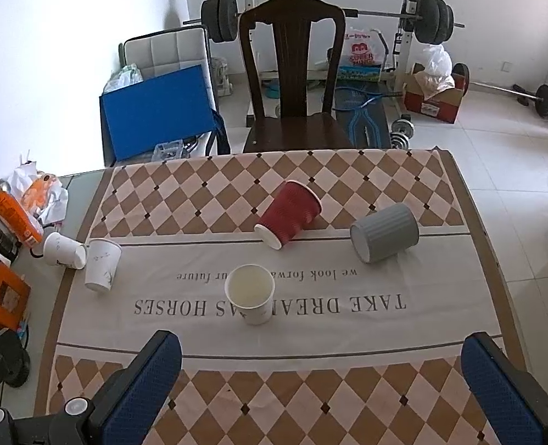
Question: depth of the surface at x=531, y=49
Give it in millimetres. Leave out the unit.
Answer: 1938

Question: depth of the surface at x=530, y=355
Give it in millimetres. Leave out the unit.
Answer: 1028

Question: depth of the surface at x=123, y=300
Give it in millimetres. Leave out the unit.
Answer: 592

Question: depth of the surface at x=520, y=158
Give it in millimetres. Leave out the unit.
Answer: 1788

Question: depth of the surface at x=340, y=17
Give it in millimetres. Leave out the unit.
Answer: 1147

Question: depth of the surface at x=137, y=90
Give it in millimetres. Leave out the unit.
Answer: 1222

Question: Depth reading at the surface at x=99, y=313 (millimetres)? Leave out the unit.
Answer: 579

